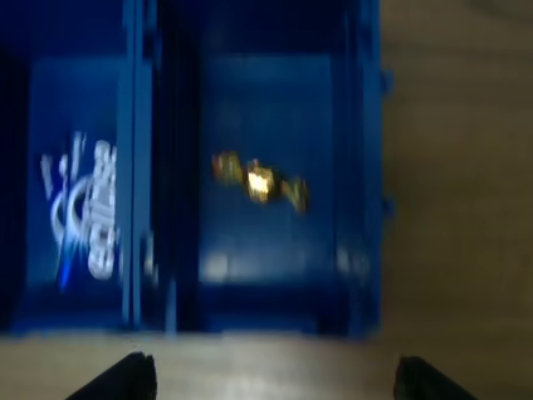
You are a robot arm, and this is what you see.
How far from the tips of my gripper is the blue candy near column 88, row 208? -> about 13.8 centimetres
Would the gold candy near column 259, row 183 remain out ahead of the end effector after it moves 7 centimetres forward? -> yes
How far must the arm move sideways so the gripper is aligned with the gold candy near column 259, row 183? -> left 1.5 centimetres
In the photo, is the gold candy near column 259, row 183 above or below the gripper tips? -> above
